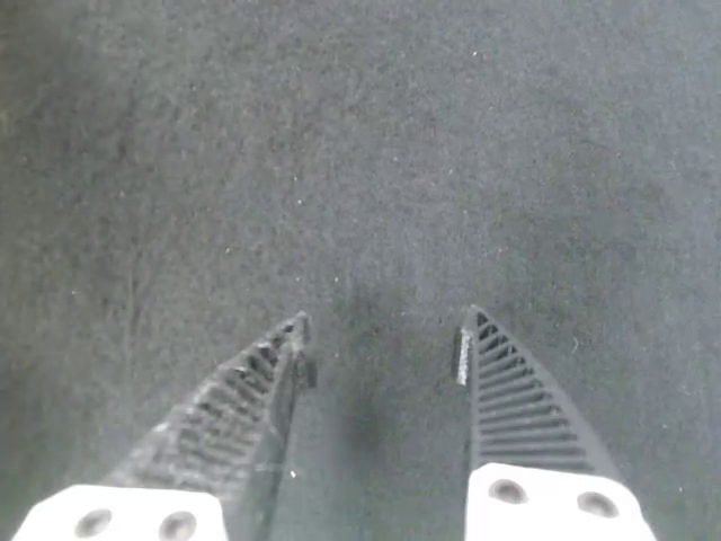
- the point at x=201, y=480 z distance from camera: 8.3 cm
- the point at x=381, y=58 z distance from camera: 17.6 cm
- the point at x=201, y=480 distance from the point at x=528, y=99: 16.2 cm
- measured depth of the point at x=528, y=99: 18.3 cm
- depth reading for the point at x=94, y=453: 13.8 cm
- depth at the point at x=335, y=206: 16.3 cm
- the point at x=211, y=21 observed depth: 16.9 cm
